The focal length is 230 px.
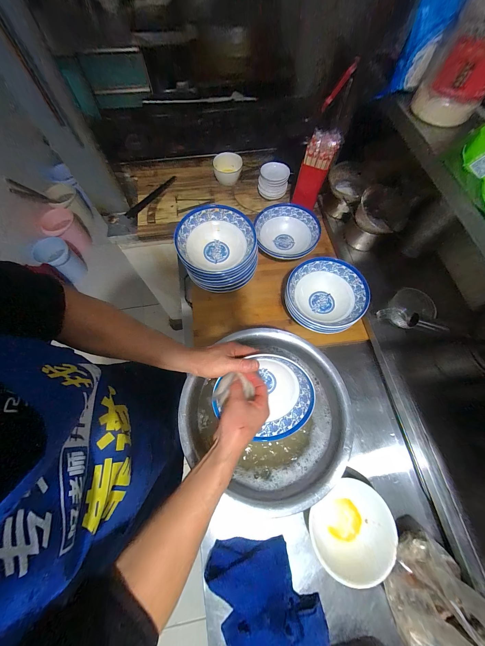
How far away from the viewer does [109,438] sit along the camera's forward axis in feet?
0.98

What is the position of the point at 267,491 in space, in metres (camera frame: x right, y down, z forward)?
(0.049, 0.330, 0.440)

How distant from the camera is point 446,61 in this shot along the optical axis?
0.37m

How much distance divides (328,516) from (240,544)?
19.5 cm

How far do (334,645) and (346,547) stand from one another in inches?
6.35

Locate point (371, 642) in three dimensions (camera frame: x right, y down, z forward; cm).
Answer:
(24.6, 60.9, 42.9)

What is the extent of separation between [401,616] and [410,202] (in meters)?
0.92

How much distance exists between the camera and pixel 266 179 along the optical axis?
746 mm

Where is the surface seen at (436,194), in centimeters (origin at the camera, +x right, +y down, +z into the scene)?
(51.8, -34.5, 60.2)

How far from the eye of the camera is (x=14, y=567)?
16.5cm

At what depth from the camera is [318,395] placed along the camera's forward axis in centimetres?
52.9

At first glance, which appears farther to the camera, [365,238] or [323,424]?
[365,238]

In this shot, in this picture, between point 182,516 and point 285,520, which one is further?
point 285,520

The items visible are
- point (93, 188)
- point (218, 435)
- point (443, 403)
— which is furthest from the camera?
point (93, 188)

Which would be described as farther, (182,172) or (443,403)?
(182,172)

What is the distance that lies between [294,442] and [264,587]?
10.30 inches

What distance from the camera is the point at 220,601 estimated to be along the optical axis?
1.467 ft

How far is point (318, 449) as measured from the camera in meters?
0.48

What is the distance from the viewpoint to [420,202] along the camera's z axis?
62.2 cm

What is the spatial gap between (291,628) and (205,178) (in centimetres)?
114.9

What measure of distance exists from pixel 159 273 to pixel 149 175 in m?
0.37

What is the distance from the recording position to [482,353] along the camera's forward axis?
52.5 centimetres

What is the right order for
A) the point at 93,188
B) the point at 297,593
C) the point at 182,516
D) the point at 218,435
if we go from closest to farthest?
the point at 182,516
the point at 218,435
the point at 297,593
the point at 93,188
